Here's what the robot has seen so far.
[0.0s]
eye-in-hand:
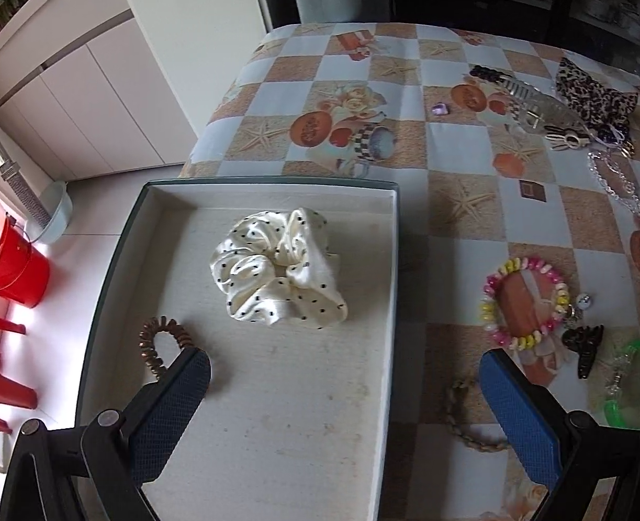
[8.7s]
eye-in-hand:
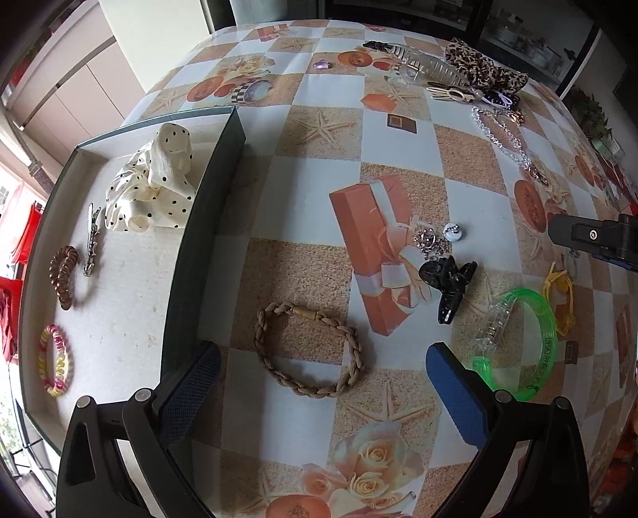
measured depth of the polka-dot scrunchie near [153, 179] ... 4.2 inches
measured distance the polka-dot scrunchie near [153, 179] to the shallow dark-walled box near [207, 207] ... 1.5 inches
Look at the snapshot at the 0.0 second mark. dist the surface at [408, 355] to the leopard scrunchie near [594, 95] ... 14.0 inches
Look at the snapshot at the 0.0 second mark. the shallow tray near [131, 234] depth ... 9.2 inches
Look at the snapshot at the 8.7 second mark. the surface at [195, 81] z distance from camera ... 8.0 inches
